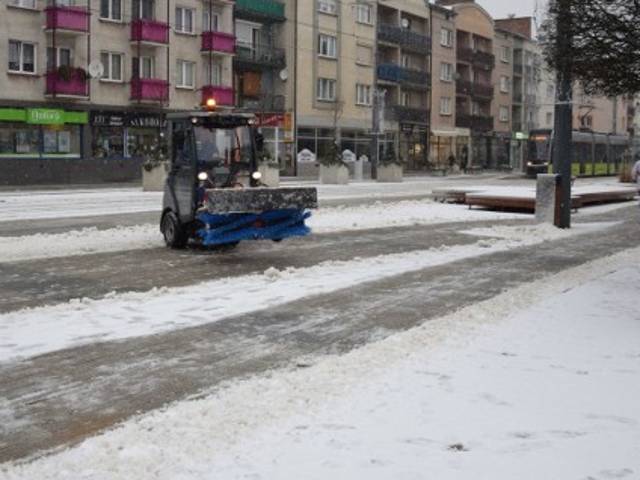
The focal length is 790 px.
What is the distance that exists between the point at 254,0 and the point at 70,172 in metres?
18.1

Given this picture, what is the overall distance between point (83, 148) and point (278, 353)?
3512 cm

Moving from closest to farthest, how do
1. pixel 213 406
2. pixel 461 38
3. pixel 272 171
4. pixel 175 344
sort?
pixel 213 406, pixel 175 344, pixel 272 171, pixel 461 38

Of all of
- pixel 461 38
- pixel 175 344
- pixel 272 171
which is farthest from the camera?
pixel 461 38

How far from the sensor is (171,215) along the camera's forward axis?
1294 cm

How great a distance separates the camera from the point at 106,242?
13472 mm

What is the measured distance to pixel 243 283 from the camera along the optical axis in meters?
9.81

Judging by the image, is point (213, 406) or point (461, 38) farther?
point (461, 38)

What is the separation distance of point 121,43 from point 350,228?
28.3 metres

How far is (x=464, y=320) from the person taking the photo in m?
7.74

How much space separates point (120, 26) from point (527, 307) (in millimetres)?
36600

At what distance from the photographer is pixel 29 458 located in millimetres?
4143

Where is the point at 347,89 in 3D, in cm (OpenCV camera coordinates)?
(202, -1090, 5737)

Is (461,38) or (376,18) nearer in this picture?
(376,18)

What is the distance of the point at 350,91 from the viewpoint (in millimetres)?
57795

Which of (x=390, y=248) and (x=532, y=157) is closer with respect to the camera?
(x=390, y=248)

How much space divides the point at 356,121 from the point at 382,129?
9.46 feet

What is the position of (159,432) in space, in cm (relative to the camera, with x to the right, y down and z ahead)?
(-92, 110, 453)

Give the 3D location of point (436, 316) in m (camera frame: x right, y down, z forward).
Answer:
(1.16, 0.76, 8.01)

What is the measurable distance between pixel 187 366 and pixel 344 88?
52.5m

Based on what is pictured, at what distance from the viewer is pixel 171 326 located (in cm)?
730

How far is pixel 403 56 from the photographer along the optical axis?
66118 mm

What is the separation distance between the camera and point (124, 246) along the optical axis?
1296 centimetres
